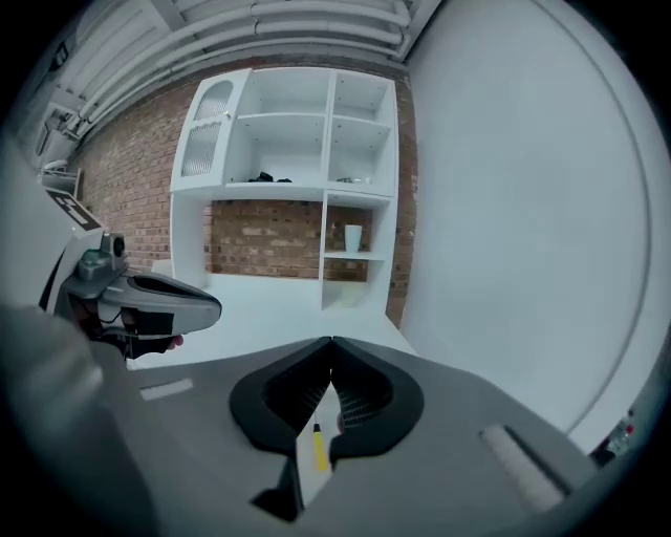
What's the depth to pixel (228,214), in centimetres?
Its depth is about 84 cm.
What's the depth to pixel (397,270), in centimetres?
Its depth is about 100 cm.
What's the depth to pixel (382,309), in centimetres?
Its depth is about 69 cm.
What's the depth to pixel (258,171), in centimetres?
Its depth is about 75 cm.
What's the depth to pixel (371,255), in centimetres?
Its depth is about 66 cm.
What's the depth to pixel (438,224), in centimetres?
Its depth is about 74 cm.
